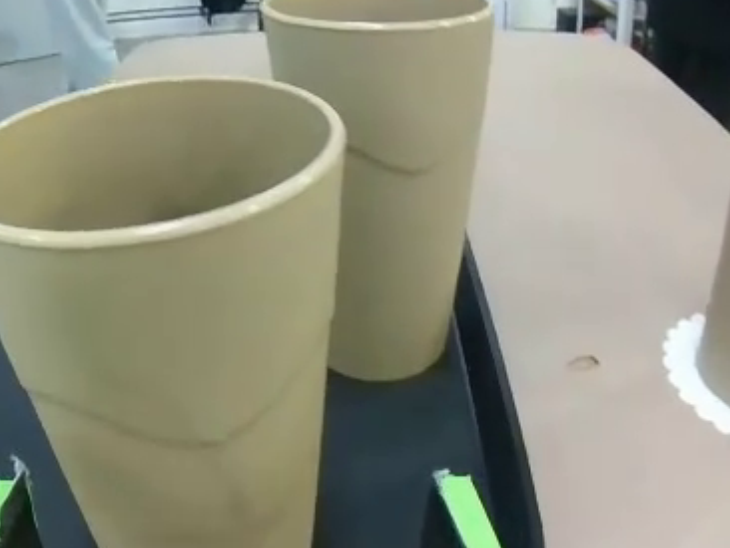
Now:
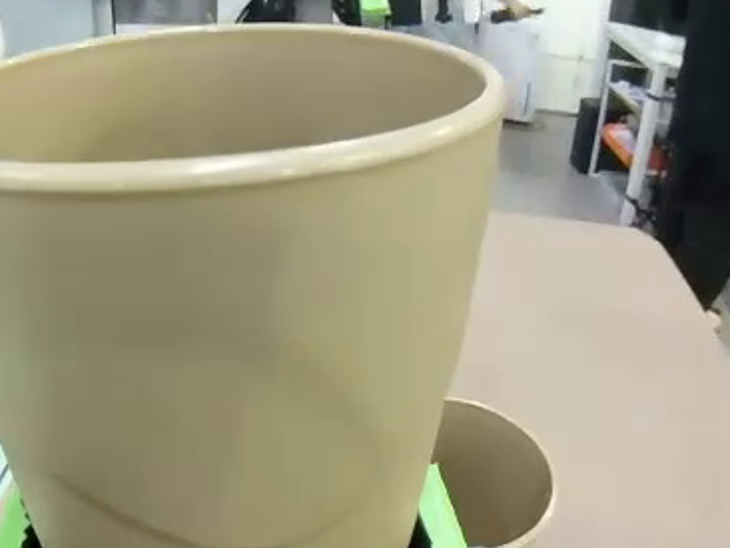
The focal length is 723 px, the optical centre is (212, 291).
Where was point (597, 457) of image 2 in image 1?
[581, 172]
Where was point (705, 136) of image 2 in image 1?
[679, 11]
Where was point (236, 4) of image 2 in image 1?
out of view
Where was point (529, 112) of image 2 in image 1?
hidden
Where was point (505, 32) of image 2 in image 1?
out of view
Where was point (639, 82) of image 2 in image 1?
out of view
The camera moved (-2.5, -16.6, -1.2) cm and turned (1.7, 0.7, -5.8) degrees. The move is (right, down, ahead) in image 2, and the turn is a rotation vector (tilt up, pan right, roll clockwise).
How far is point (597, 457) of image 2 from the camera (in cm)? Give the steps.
Match in image 1: (581, 172)
Lens distortion: too large to triangulate
Depth ≈ 47.3 cm
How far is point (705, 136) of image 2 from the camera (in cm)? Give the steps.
Match in image 1: (679, 11)
Lens distortion: too large to triangulate
Depth ≈ 168.8 cm
